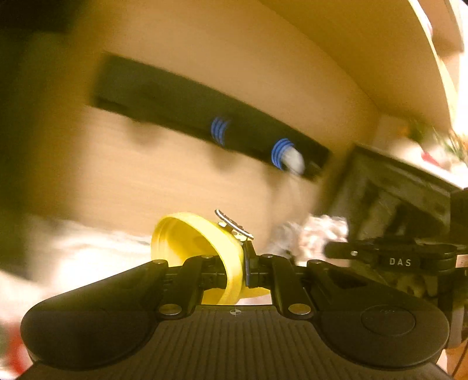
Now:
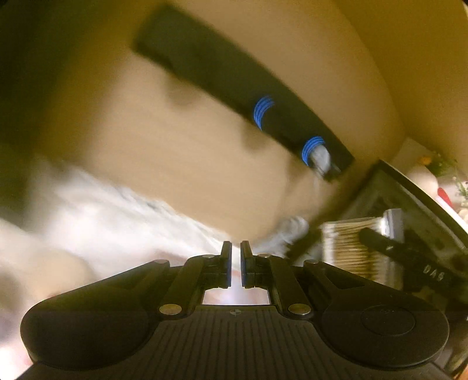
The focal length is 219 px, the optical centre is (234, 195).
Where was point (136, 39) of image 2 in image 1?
[90, 95]
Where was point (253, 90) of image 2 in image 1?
[208, 113]
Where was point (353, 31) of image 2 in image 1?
[293, 27]
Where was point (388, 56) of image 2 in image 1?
[333, 41]
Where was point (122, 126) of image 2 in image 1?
[98, 175]
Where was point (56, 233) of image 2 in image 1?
[60, 282]
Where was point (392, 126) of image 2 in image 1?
[361, 107]
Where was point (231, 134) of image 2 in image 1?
[199, 159]
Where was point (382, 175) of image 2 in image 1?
[363, 158]
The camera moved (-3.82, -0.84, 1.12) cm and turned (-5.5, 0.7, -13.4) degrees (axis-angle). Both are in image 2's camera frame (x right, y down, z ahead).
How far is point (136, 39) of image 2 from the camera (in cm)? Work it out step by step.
Match in image 1: (90, 95)
Lens distortion: too large to triangulate
Depth by eye: about 20.4 cm
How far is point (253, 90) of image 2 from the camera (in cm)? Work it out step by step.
Match in image 1: (208, 113)
Lens distortion: too large to triangulate
Depth by eye: about 29.3 cm
